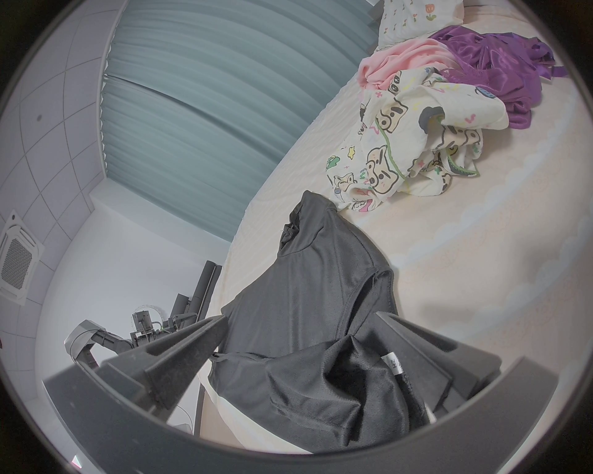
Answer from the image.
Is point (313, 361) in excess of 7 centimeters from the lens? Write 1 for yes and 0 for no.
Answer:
1
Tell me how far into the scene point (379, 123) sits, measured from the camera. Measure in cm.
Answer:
Close to 13.3 centimeters.
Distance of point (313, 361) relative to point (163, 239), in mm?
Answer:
Close to 2741 millimeters.
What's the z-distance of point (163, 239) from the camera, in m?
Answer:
1.995 meters or so.
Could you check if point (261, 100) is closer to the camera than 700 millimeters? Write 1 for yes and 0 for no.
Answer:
0
